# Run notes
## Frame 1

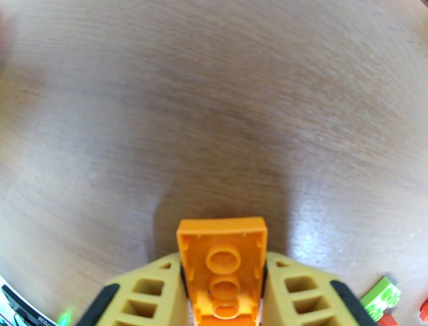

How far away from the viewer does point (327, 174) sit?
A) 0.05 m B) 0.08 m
B
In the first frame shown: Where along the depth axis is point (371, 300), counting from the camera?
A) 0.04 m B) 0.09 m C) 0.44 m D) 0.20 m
B
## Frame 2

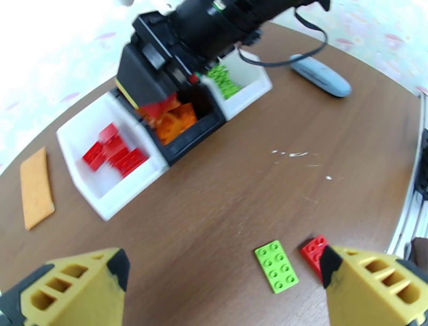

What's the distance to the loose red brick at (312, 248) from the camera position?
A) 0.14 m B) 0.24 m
B
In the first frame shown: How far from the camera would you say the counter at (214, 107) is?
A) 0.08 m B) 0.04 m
A
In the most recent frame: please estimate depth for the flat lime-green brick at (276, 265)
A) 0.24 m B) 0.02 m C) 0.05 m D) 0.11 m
A
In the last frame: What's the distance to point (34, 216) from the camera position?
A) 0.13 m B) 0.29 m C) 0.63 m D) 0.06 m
B
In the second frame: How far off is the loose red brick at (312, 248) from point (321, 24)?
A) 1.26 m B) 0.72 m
B
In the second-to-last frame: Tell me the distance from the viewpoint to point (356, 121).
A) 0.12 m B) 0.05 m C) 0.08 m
C
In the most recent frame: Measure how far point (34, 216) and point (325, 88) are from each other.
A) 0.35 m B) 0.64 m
B
